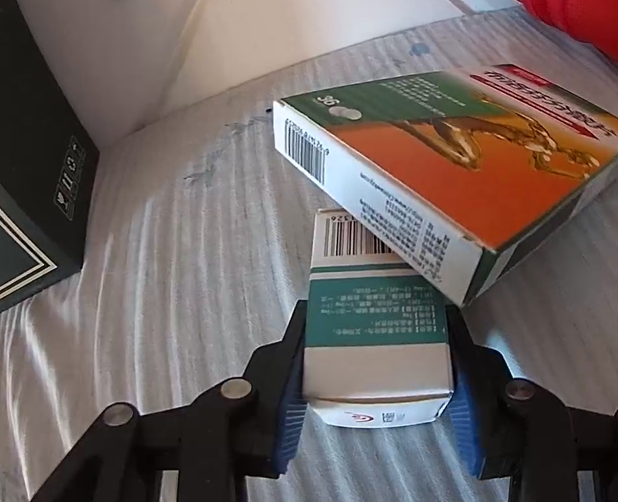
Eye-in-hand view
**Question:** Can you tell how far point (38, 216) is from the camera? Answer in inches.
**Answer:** It's about 6 in away.

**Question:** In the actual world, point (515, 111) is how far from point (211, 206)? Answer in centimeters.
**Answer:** It comes to 14 cm.

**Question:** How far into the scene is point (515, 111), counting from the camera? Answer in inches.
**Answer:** It's about 5 in away.

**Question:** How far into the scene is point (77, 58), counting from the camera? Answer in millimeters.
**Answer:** The camera is 197 mm from point (77, 58).

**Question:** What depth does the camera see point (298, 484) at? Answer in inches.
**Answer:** Somewhere near 4 in.

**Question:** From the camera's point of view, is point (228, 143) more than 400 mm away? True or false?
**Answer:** false

